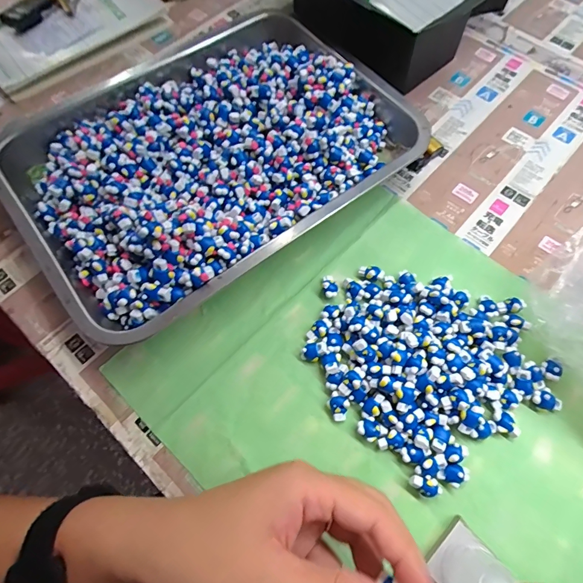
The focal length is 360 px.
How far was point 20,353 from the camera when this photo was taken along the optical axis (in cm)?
106.8

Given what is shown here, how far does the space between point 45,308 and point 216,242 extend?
17.9 cm

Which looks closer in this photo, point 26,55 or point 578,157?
point 578,157

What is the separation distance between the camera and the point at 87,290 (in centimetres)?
30.7

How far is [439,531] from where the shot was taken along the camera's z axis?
0.768 ft

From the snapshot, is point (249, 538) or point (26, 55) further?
point (26, 55)

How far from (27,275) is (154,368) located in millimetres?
159

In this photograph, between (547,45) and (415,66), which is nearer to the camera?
(415,66)

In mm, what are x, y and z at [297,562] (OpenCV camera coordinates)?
(3, 121, 155)

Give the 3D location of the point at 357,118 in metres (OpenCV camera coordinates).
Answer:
(0.067, -0.172, 0.371)

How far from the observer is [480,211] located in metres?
0.347

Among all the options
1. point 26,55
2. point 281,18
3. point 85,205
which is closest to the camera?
point 85,205

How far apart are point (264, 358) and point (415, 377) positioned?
0.121 m

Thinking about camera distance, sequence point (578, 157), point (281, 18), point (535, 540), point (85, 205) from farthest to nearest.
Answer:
point (281, 18), point (578, 157), point (85, 205), point (535, 540)

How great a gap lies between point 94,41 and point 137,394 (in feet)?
1.357

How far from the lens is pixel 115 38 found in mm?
455

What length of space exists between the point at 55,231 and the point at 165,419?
0.186 meters

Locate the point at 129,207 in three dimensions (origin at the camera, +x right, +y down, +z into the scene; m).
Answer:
(-0.130, -0.066, 0.308)

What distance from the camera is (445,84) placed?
42.2 cm

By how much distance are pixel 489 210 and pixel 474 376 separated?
18.0 centimetres

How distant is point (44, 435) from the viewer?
1048 millimetres

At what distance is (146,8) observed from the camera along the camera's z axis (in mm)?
464

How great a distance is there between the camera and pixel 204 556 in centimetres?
15.3
